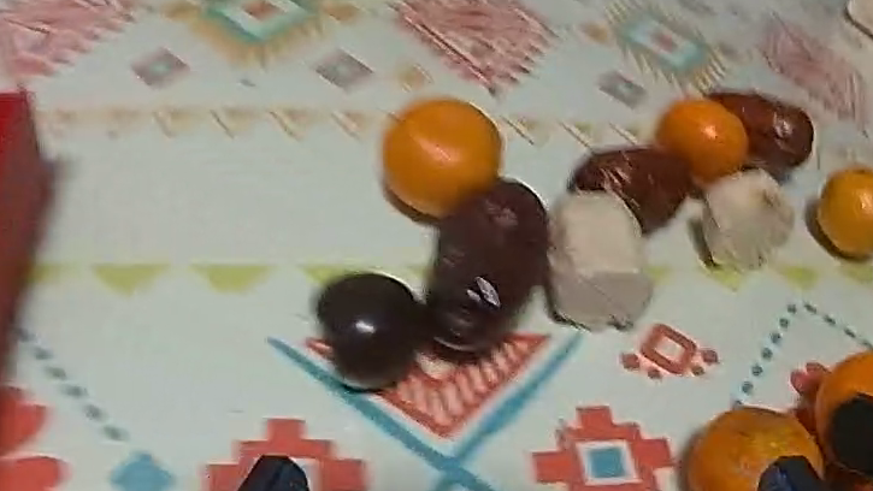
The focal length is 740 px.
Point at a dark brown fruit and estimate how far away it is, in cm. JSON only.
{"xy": [372, 323], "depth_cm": 17.0}
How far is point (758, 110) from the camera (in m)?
0.267
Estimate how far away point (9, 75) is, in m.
0.223
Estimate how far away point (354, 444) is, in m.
0.170
